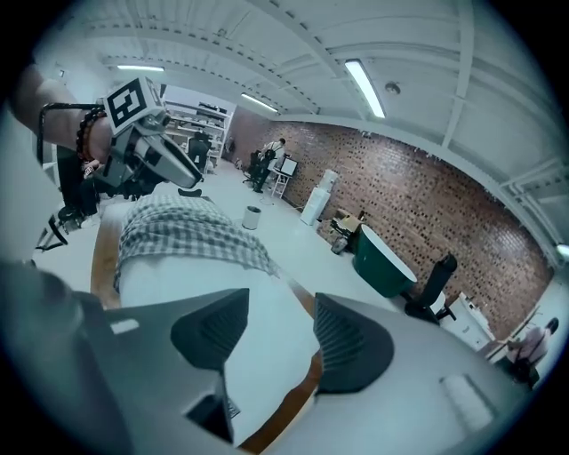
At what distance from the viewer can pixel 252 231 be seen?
206.3 cm

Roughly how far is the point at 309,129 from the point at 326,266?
12.189 feet

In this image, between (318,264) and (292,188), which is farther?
(292,188)

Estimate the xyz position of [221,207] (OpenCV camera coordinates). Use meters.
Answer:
(-1.071, -0.305, 2.327)

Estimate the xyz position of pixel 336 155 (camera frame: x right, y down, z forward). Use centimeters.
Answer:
(133.6, -165.8, 295.2)

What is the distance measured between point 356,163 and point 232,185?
124.56 inches

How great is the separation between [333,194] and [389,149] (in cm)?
156.5

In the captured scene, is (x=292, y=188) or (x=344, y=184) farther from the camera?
(x=292, y=188)

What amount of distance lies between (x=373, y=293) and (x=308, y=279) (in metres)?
1.186

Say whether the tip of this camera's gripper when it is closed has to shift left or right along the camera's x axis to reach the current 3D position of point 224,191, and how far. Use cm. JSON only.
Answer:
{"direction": "left", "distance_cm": 131.8}

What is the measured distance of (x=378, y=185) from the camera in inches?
92.43

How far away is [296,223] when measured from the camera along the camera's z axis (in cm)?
293.6

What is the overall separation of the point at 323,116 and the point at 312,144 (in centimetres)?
88.4

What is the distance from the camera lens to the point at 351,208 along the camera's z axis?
277.0 centimetres

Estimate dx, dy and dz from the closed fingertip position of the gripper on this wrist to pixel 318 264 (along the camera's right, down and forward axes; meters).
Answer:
(0.566, 0.544, 1.837)

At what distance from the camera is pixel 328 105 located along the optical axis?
9.149 ft

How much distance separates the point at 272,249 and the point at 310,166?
267.3 cm

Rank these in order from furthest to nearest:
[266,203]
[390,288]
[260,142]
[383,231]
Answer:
[260,142]
[266,203]
[383,231]
[390,288]

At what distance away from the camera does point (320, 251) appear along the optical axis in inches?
91.16

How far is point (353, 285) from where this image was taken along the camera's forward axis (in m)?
1.771

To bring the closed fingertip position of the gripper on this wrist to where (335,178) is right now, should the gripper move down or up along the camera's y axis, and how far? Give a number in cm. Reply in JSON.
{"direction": "up", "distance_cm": 106.9}

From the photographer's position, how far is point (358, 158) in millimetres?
2587

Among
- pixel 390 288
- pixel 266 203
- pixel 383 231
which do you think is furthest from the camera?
pixel 266 203

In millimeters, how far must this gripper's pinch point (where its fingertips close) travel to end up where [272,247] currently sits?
1815

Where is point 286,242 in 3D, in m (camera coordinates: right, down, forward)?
(0.087, 0.284, 2.151)

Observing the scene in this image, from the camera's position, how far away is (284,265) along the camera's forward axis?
5.452 ft
